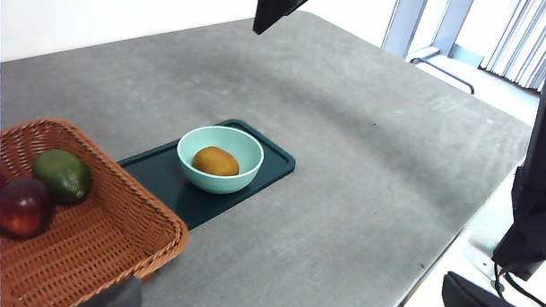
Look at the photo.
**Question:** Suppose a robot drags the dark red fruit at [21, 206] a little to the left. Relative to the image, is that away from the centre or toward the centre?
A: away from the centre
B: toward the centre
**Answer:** A

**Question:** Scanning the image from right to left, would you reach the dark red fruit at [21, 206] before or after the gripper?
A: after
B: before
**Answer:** A

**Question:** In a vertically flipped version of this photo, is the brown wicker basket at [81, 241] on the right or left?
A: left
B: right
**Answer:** A

